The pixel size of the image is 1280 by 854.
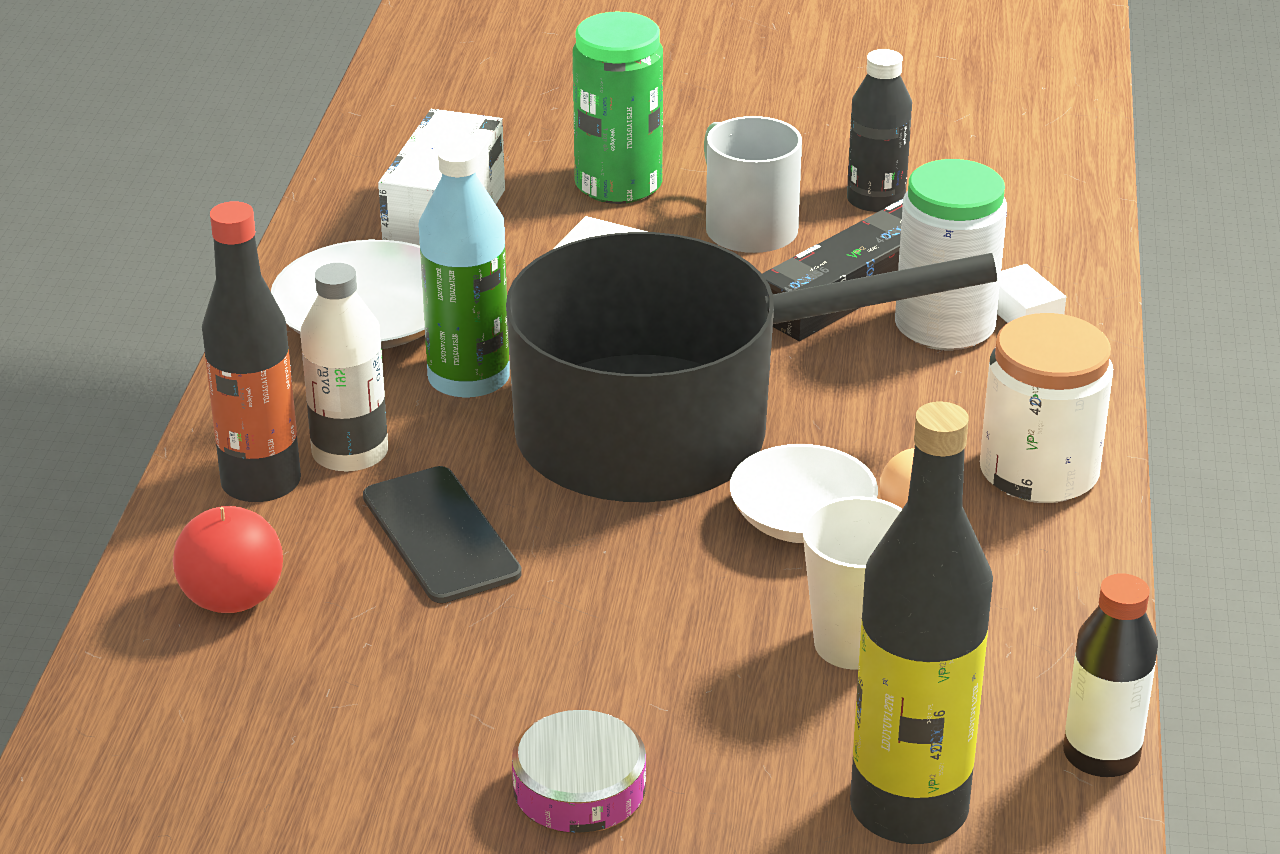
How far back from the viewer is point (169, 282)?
3.577m

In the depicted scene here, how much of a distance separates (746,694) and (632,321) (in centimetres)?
41.4

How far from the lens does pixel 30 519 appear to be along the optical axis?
312.6 cm

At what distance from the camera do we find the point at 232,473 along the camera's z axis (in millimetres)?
1850

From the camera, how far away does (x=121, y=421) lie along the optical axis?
329.8 centimetres

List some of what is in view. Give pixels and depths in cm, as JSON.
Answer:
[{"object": "mug", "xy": [752, 183], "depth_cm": 210.8}, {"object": "pot", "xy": [663, 329], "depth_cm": 199.7}]

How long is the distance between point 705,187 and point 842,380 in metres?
0.321

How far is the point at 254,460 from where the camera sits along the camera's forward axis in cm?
183.8

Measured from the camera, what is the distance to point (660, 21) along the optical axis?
8.224ft

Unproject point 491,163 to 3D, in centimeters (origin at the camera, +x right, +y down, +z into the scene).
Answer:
(-12.9, -22.9, 218.0)

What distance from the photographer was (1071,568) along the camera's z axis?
1.795m

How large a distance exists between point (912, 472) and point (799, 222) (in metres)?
0.769

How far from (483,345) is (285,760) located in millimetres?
434

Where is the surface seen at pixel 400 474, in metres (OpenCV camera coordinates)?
(-0.180, 0.036, 1.888)

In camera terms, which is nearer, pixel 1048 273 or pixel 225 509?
pixel 225 509

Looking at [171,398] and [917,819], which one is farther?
[171,398]

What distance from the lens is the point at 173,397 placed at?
10.969 feet
